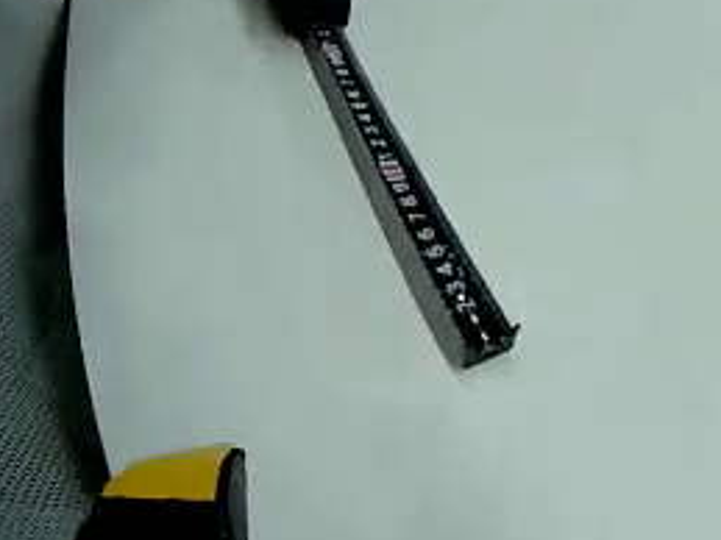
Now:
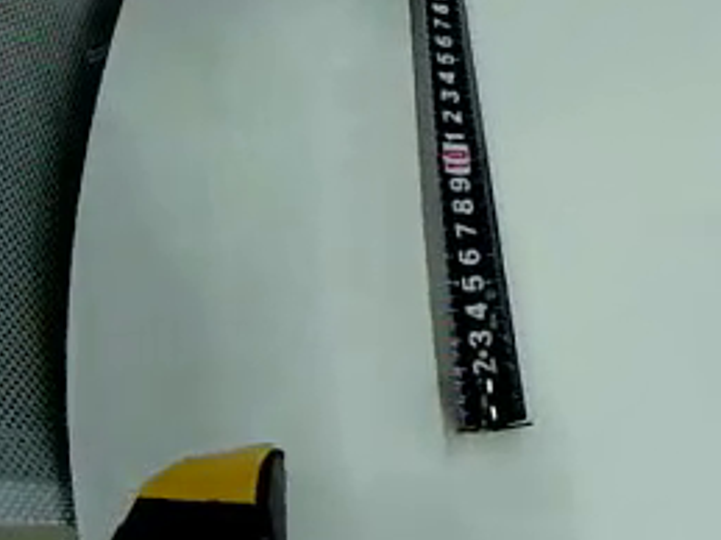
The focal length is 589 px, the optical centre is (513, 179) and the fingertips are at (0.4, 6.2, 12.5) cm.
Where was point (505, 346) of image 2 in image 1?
[477, 286]
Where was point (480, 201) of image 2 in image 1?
[420, 194]
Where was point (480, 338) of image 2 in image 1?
[454, 287]
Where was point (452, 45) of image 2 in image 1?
[361, 96]
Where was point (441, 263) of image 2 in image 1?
[408, 247]
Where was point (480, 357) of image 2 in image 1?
[459, 300]
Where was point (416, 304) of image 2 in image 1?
[396, 293]
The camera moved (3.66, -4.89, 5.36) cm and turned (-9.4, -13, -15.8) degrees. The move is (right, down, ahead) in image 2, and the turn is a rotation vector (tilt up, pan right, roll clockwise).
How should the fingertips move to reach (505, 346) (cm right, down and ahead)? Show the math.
In image 1: (477, 286)
Lens distortion: small
Without the rotation = (477, 286) rotated by (9.4, 13, 15.8) degrees = (595, 194)
Disparity in y = 194 - 346 = -152 px
Pixels from centre = 194 - 179 = 15 px
Depth = (focal length × move down - pixels from centre × move ahead) / disparity = (589 × (-4.89) - 15 × 5.36) / (-152) = (-2880.21 - 80.4) / (-152) = -2960.61 / (-152) = 19.5 cm
Right of the camera ≈ -0.3 cm
Down from the camera ≈ 5.7 cm
From the fingertips = (right, down, depth) - fingertips = (-0.3, 5.7, 19.5) - (0.4, 6.2, 12.5) = (-0.7, -0.5, 7.0) cm
Between the fingers? no
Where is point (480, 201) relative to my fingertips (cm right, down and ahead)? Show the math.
In image 1: (420, 194)
Lens distortion: small
Without the rotation = (420, 194) rotated by (9.4, 13, 15.8) degrees = (566, 90)
Disparity in y = 90 - 201 = -111 px
Pixels from centre = 90 - 179 = -89 px
Depth = (focal length × move down - pixels from centre × move ahead) / disparity = (589 × (-4.89) - (-89) × 5.36) / (-111) = (-2880.21 - (-477.04)) / (-111) = -2403.17 / (-111) = 21.7 cm
Right of the camera = (x - centre x) × depth / focal length = (480 - 513) × 21.7 / 589 = -1.2 cm
Down from the camera = (y - centre y) × depth / focal length = (201 - 179) × 21.7 / 589 = 0.8 cm
From the fingertips = (right, down, depth) - fingertips = (-1.2, 0.8, 21.7) - (0.4, 6.2, 12.5) = (-1.6, -5.4, 9.2) cm
Between the fingers? no
